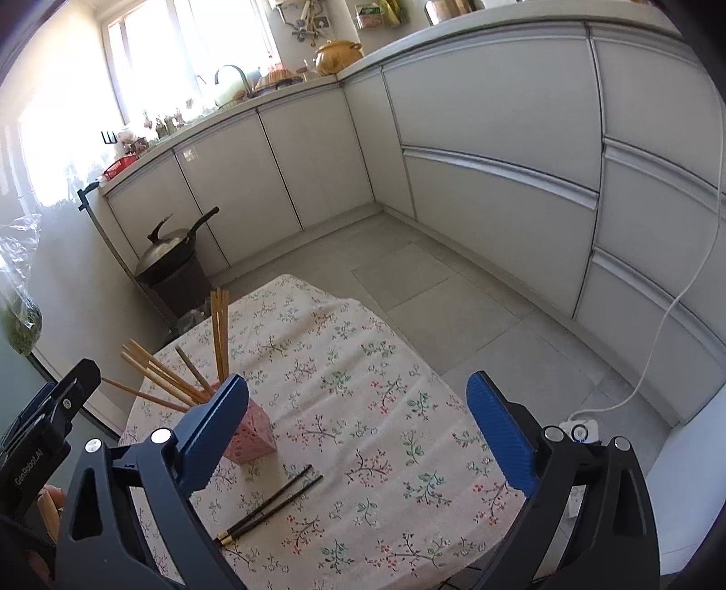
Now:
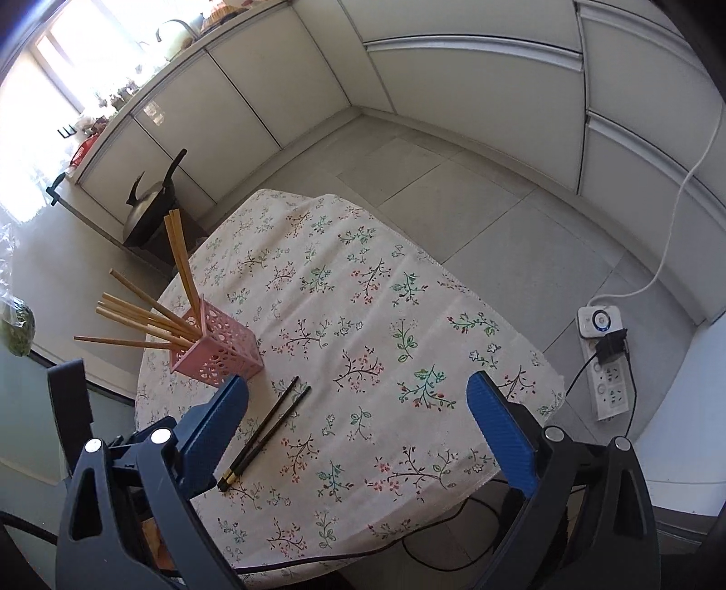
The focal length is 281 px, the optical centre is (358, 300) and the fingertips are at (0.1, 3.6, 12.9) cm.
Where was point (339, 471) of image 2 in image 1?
[342, 549]
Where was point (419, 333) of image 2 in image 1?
[426, 445]
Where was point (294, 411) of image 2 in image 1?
[304, 494]
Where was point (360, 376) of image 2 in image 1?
[370, 473]
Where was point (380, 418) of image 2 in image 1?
[385, 509]
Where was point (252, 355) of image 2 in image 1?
[266, 436]
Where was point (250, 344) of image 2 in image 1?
[264, 426]
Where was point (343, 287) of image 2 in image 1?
[362, 394]
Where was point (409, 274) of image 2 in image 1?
[422, 393]
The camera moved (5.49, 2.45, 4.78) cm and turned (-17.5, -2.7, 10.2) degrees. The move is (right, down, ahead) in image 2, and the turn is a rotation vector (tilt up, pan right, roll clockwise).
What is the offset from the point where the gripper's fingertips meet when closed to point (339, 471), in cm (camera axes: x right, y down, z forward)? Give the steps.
In image 1: (342, 549)
Lens distortion: too large to triangulate
Depth by eye ≈ 23.6 cm
Right of the camera ≈ -1.9 cm
Down from the camera ≈ 16.7 cm
From the fingertips = (right, down, depth) − fingertips = (-1.9, 16.7, 23.6) − (0.1, 3.6, 12.9) = (-2.0, 13.1, 10.7) cm
Would closing now pinch that exact spot? no
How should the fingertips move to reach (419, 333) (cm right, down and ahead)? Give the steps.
In image 1: (426, 445)
Lens distortion: too large to triangulate
Depth by eye ≈ 27.7 cm
Right of the camera ≈ 6.2 cm
Down from the camera ≈ 3.4 cm
From the fingertips = (right, down, depth) − fingertips = (6.2, 3.4, 27.7) − (0.1, 3.6, 12.9) = (6.1, -0.2, 14.8) cm
Would closing now pinch that exact spot? no
